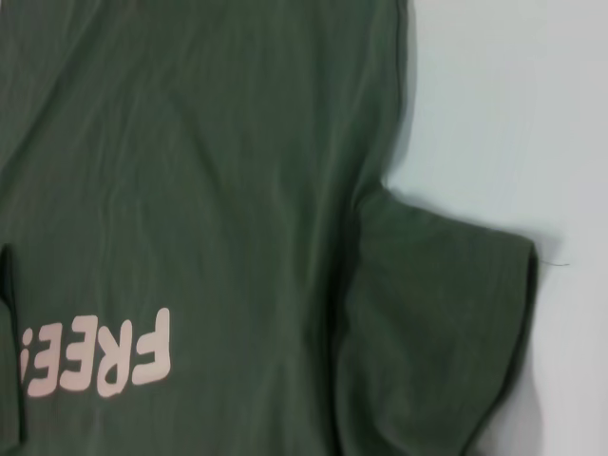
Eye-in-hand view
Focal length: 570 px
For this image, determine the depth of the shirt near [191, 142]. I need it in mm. 422 millimetres.
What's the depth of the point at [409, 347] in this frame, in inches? 11.2 inches.
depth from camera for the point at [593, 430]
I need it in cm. 23.4 centimetres.
